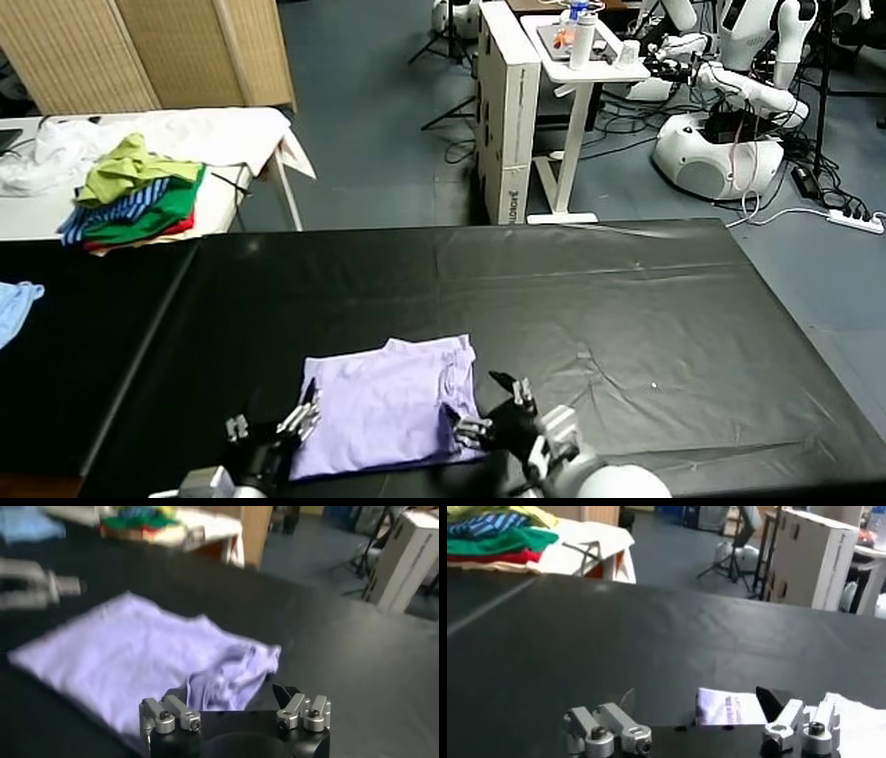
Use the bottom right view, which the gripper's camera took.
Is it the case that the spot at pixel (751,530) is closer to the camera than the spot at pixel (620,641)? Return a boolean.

false

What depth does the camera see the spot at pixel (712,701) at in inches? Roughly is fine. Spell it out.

eleven inches

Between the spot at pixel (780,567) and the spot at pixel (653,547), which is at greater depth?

the spot at pixel (653,547)

